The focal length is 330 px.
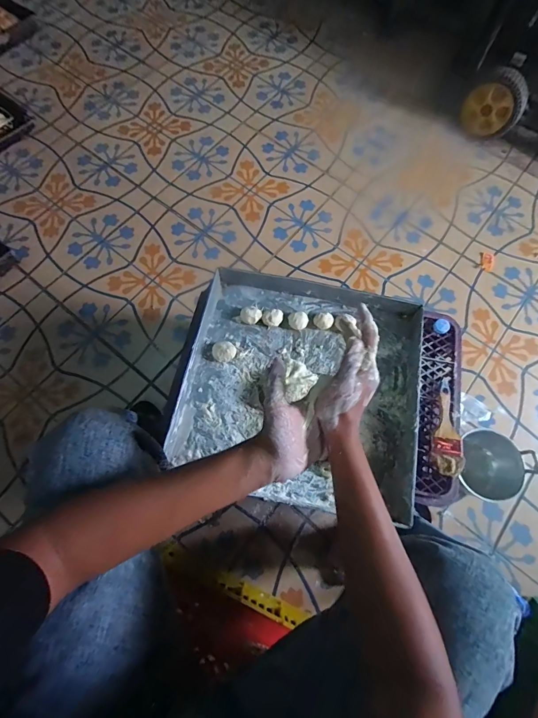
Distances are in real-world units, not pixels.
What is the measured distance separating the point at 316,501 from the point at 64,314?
955 mm

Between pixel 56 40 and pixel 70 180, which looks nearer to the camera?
pixel 70 180

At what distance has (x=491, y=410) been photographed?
0.98 metres

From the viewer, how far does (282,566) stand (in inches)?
33.27

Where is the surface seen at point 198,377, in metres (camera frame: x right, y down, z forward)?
(-0.150, 0.039, 0.709)

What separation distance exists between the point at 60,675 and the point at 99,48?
6.797 ft

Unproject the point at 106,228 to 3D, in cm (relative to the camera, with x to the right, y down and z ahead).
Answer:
(-56.5, -45.4, 116.2)

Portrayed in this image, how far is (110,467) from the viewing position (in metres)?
0.42

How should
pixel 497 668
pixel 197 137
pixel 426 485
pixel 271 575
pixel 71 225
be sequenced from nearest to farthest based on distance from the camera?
pixel 497 668
pixel 426 485
pixel 271 575
pixel 71 225
pixel 197 137

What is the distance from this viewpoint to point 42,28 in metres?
1.44

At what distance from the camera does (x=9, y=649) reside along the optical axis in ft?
1.13

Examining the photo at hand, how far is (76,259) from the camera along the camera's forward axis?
3.739 ft

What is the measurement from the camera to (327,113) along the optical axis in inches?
55.98

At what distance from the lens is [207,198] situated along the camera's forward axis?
4.005 ft

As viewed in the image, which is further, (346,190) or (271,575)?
(346,190)

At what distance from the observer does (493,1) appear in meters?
1.20

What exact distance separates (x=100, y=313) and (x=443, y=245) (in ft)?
3.89

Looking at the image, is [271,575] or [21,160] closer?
[271,575]

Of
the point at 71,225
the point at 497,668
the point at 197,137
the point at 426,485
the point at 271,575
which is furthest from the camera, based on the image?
the point at 197,137

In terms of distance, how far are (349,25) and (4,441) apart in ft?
7.07

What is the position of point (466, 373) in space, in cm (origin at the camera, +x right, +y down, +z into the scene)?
(61.0, 4.6, 103.2)

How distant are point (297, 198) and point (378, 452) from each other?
954 mm

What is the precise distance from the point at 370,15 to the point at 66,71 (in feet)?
4.38
